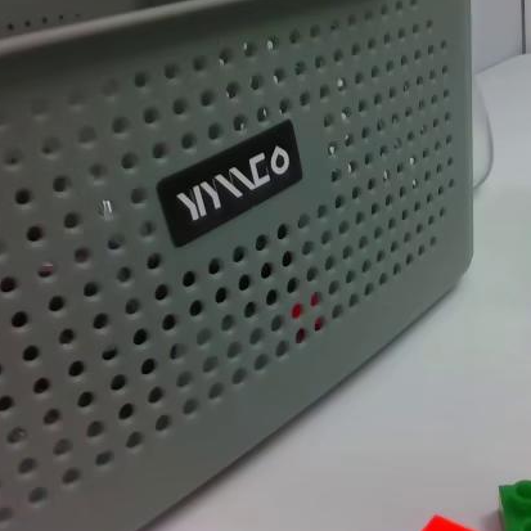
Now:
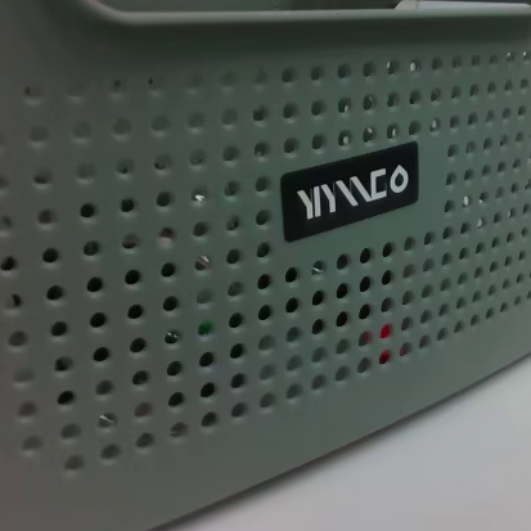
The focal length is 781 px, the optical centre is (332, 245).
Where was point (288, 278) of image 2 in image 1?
[186, 283]
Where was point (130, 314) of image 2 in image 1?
[25, 357]
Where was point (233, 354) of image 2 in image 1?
[144, 370]
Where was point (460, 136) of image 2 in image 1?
[334, 104]
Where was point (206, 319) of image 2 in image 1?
[108, 343]
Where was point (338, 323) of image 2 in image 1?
[247, 314]
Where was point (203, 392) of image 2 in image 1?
[122, 415]
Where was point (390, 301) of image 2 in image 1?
[295, 281]
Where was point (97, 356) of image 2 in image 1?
[0, 407]
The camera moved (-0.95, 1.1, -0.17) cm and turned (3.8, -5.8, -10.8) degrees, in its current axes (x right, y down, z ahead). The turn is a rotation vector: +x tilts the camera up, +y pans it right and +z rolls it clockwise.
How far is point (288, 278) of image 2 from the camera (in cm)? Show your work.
In image 1: (186, 283)
Lens distortion: small
Corrected for the turn = (186, 283) rotated by (-3.8, 5.8, 10.8) degrees = (256, 314)
Disparity in y = 314 − 278 = 36 px
Pixels from centre = 314 − 245 = 69 px
Depth = (focal length × move down − pixels from centre × move ahead) ÷ disparity = (781 × 1.1 − 69 × (-0.17)) ÷ 36 = (859.1 − (-11.73)) ÷ 36 = 870.83 ÷ 36 = 24.2 cm
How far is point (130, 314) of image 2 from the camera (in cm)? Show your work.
In image 1: (25, 357)
Lens distortion: small
Corrected for the turn = (25, 357) rotated by (-3.8, 5.8, 10.8) degrees = (91, 354)
Disparity in y = 354 − 314 = 40 px
Pixels from centre = 354 − 245 = 109 px
Depth = (focal length × move down − pixels from centre × move ahead) ÷ disparity = (781 × 1.1 − 109 × (-0.17)) ÷ 40 = (859.1 − (-18.53)) ÷ 40 = 877.63 ÷ 40 = 21.9 cm
